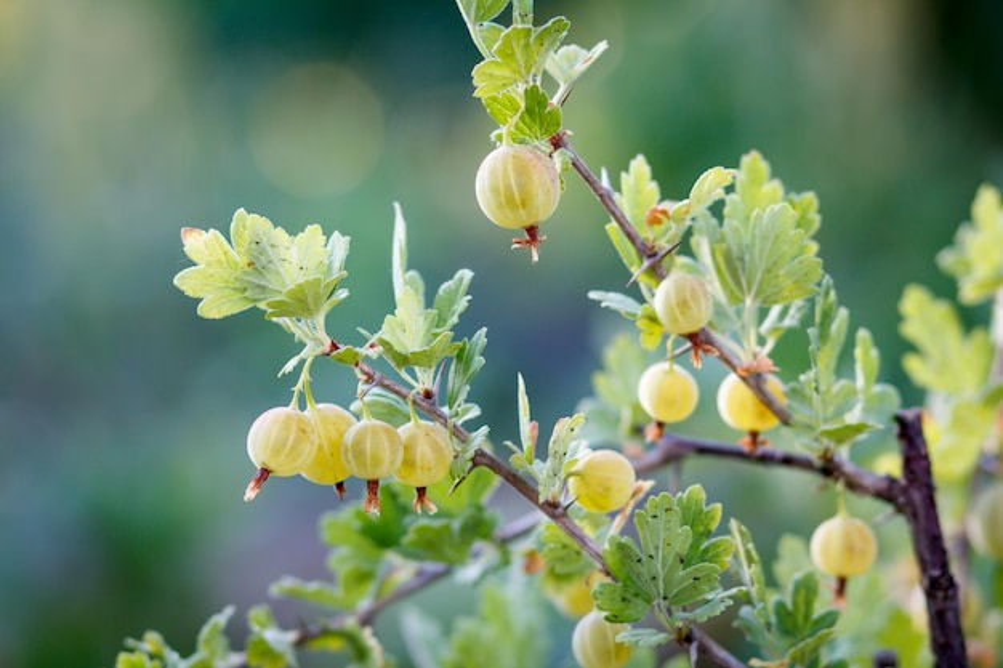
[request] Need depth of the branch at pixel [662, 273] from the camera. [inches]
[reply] It's 15.1 inches away.
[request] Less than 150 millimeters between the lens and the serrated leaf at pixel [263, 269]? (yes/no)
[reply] no
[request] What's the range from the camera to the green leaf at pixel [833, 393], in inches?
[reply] 15.8 inches.
